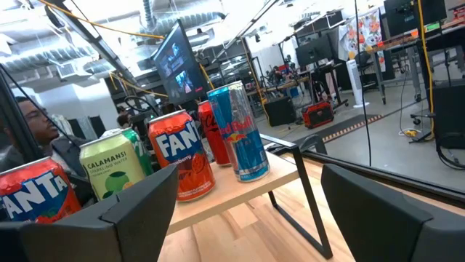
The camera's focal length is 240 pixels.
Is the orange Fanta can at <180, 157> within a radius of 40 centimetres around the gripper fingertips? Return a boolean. true
